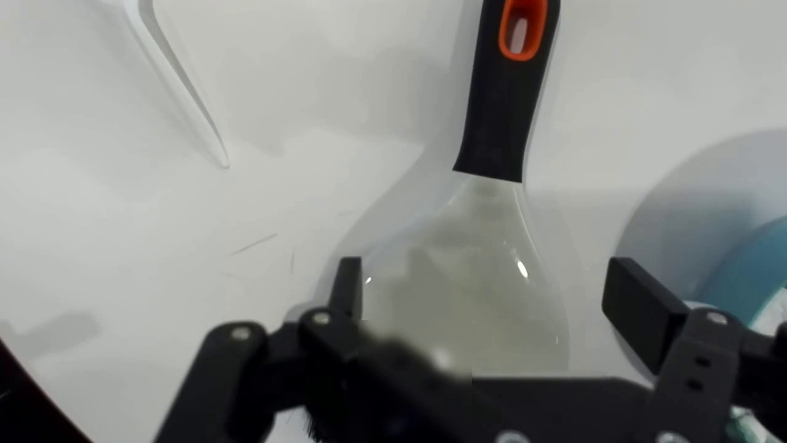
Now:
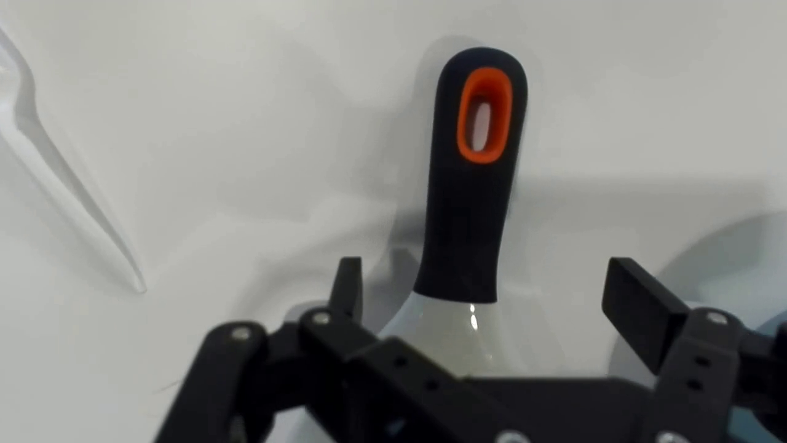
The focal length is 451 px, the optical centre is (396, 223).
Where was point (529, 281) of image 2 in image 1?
[549, 179]
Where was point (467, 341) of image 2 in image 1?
[493, 225]
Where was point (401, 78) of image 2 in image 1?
out of view
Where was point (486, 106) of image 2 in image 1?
[523, 20]
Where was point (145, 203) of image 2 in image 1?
[234, 89]
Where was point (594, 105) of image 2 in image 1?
[618, 24]
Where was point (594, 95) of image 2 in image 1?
[618, 14]
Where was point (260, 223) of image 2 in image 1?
[326, 112]
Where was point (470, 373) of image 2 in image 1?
[493, 252]
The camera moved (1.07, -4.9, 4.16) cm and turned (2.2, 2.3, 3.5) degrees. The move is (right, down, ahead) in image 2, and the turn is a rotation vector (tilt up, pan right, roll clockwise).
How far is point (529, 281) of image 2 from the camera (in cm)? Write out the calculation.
Same point in image 1: (549, 179)
Lens distortion: small
Without the rotation = (549, 179) rotated by (-2.2, -2.3, -3.5) degrees = (526, 188)
Parallax in y = 188 - 281 = -93 px
Pixels from centre = 188 - 223 = -35 px
Depth = (focal length × move down - pixels from centre × move ahead) / parallax = (451 × (-4.9) - (-35) × 4.16) / (-93) = (-2209.9 - (-145.6)) / (-93) = -2064.3 / (-93) = 22.2 cm
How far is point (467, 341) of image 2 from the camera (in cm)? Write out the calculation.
Same point in image 1: (493, 225)
Lens distortion: small
Without the rotation = (493, 225) rotated by (-2.2, -2.3, -3.5) degrees = (475, 237)
Parallax in y = 237 - 341 = -104 px
Pixels from centre = 237 - 223 = 14 px
Depth = (focal length × move down - pixels from centre × move ahead) / parallax = (451 × (-4.9) - 14 × 4.16) / (-104) = (-2209.9 - 58.24) / (-104) = -2268.14 / (-104) = 21.8 cm
